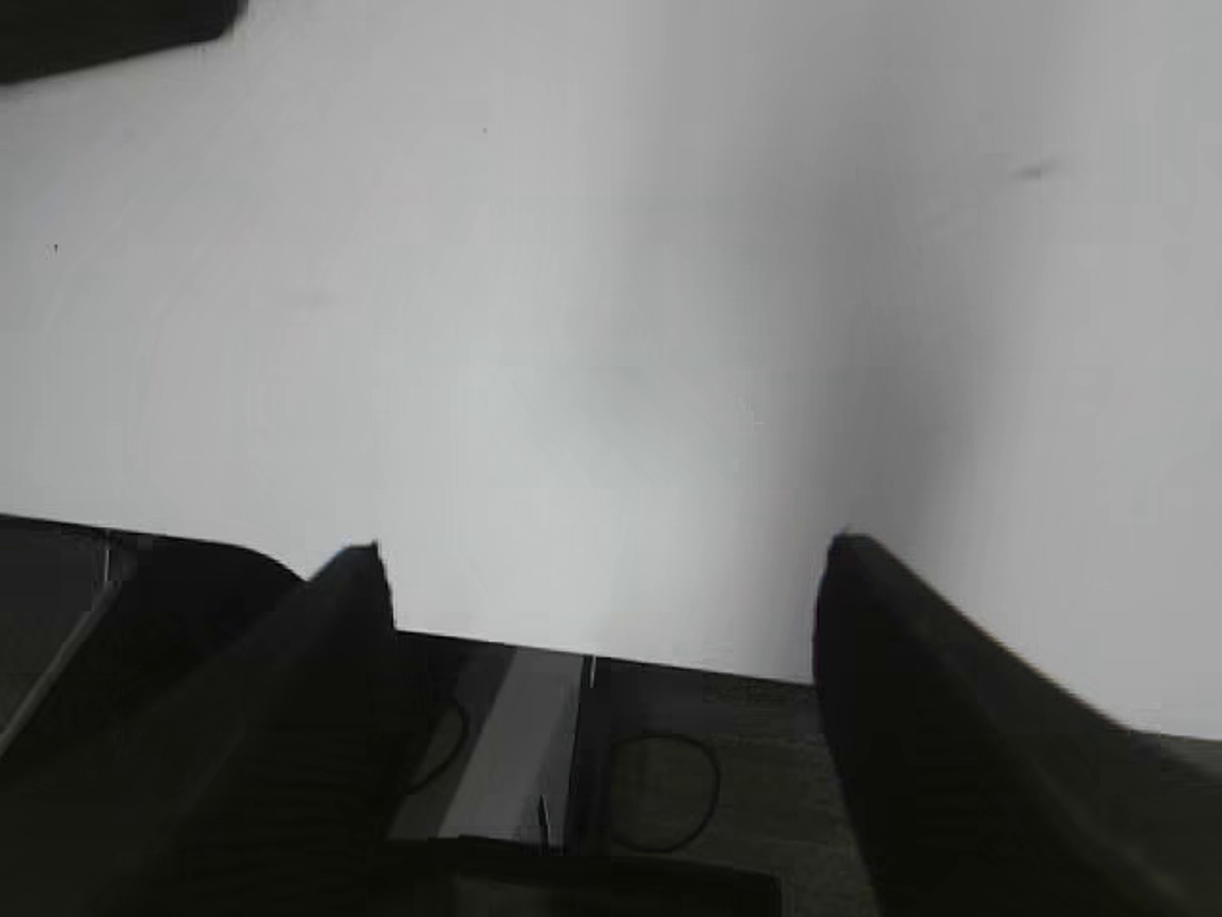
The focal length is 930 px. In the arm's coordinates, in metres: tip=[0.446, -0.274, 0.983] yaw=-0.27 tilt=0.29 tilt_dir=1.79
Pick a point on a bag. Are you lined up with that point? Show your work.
Bag: at (105, 29)
Where the gripper would land: (678, 392)
Error right in the picture ≈ -0.183 m
Error up in the picture ≈ 0.118 m
Picture right, in the arm's axes = (cos(yaw), sin(yaw)) = (cos(-0.27), sin(-0.27)) = (0.964, -0.267)
Picture up, in the arm's axes = (-sin(yaw), cos(yaw)) = (0.267, 0.964)
Move = error right × picture right + error up × picture up = -0.183 × (0.964, -0.267) + 0.118 × (0.267, 0.964) = (-0.145, 0.163) m
New position = tip + move = (0.446, -0.274) + (-0.145, 0.163) = (0.301, -0.111) m
Length of the move = √((-0.145)² + 0.163²) = 0.218 m
Lined up (within 0.02 m)? 0.218 ≥ 0.02, so no
